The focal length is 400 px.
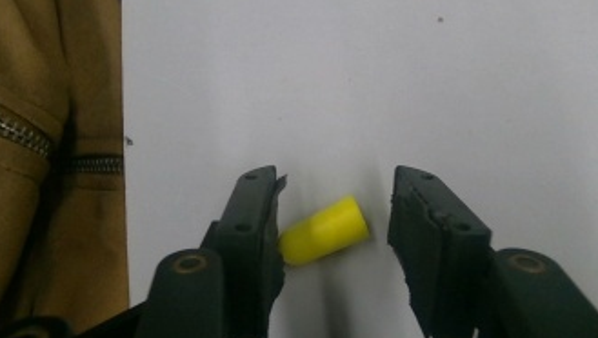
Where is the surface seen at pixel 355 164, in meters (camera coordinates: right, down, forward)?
(0.016, -0.001, 0.115)

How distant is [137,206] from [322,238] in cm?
5.6

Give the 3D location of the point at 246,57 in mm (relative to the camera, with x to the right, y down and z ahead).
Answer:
(-16, -35, 124)

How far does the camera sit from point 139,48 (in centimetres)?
12.7

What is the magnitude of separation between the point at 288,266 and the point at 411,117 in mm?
56

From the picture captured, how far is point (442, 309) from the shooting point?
6.7cm

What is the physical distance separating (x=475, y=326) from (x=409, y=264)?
0.017 m

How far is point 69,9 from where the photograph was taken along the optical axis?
0.178 m

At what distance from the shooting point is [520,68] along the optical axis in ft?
0.386

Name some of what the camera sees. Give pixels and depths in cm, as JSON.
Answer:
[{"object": "yellow cap", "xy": [324, 229], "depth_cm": 10.6}]

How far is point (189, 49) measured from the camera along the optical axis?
0.411 ft

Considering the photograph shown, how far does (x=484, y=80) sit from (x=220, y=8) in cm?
8.5

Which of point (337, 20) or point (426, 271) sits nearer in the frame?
point (426, 271)

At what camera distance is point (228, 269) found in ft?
0.220

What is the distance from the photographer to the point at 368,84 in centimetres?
12.0

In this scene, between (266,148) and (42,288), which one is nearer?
(266,148)

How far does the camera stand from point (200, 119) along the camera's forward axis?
0.396 feet

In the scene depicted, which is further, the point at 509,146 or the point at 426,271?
the point at 509,146
